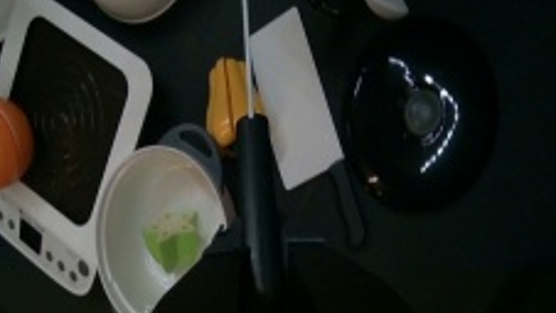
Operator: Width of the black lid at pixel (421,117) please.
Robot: 0.106m
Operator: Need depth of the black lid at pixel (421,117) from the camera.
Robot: 0.277m
